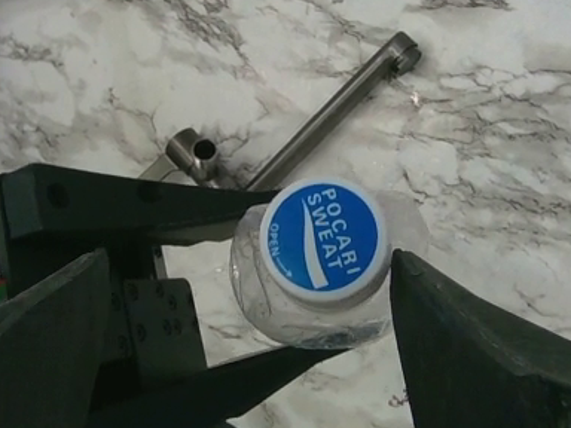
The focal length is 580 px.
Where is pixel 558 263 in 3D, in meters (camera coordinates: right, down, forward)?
(0.183, 0.033, 0.395)

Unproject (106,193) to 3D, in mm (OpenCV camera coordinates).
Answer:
(-56, -6, 182)

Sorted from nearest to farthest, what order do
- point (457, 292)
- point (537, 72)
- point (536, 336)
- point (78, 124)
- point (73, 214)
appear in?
point (536, 336), point (457, 292), point (73, 214), point (537, 72), point (78, 124)

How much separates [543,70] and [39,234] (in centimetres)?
35.3

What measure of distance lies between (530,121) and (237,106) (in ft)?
0.73

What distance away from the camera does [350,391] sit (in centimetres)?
45.0

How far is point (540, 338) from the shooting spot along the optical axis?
0.300 ft

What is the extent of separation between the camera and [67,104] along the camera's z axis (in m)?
0.54

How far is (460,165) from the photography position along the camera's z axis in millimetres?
416

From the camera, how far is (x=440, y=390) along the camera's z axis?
0.350 feet

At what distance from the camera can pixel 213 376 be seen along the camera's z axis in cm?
18.6

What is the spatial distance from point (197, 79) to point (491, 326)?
0.43 m

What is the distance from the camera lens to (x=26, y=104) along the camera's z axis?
56.2cm

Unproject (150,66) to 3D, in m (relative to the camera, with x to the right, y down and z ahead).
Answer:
(-0.119, -0.131, 0.508)

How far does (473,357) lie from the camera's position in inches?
3.51

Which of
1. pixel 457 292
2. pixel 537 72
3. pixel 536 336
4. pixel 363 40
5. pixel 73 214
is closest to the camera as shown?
pixel 536 336

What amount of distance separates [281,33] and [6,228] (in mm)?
342

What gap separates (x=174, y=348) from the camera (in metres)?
0.23

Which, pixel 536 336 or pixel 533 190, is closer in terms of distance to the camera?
pixel 536 336

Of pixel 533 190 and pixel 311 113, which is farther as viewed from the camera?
pixel 311 113

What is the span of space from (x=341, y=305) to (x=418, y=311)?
0.02 m

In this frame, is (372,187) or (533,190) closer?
(533,190)
